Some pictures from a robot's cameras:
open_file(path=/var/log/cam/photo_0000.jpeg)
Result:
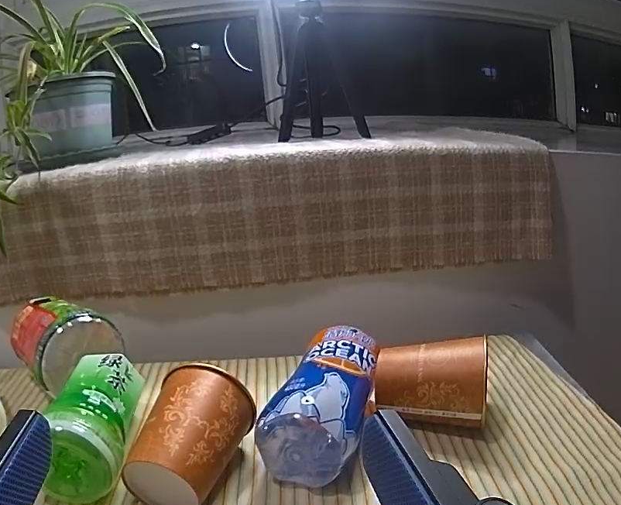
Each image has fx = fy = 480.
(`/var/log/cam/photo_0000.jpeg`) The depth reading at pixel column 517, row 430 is 13 inches.
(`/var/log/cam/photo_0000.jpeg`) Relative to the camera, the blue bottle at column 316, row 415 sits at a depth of 11 inches.
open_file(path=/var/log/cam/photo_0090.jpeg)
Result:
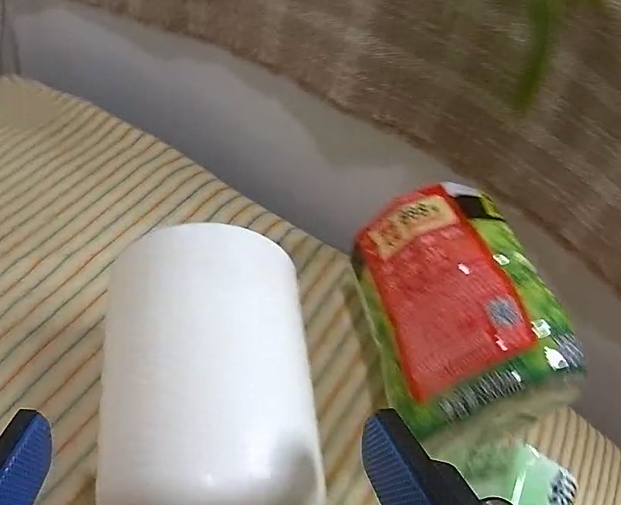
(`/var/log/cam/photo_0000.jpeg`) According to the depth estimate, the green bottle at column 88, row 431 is 10 inches from the camera.
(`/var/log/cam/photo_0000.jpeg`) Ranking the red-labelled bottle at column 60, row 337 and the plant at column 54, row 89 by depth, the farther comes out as the plant.
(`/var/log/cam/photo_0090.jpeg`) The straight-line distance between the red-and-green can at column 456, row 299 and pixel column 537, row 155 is 4 inches.
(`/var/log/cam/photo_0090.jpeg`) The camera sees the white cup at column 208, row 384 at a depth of 5 inches.
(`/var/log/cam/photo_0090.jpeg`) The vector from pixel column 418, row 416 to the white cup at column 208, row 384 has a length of 3 inches.
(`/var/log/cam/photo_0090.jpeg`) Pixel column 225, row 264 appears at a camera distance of 6 inches.
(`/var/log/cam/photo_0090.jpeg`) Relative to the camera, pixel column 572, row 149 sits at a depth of 8 inches.
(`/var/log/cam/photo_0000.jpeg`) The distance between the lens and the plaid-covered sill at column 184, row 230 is 18 inches.
